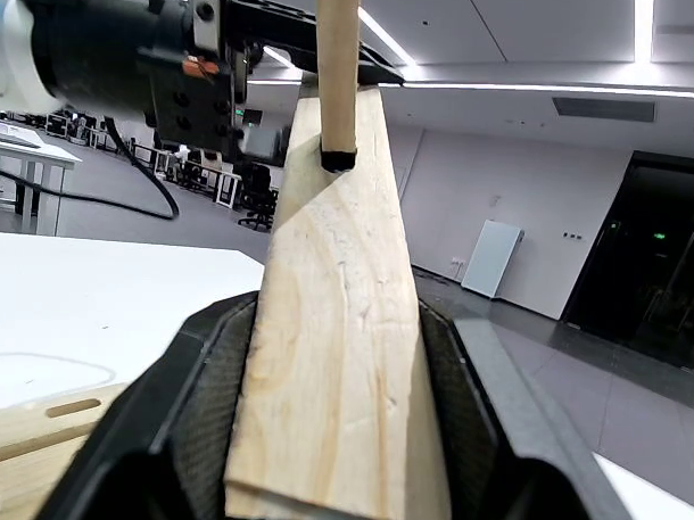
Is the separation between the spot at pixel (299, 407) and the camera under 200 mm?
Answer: yes
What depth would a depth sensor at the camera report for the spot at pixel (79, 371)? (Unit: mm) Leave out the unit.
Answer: 279
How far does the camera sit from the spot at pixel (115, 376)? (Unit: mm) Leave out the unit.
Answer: 286
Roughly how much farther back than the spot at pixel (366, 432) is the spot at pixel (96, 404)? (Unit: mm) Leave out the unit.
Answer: 157
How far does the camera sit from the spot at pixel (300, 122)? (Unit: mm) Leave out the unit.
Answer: 132
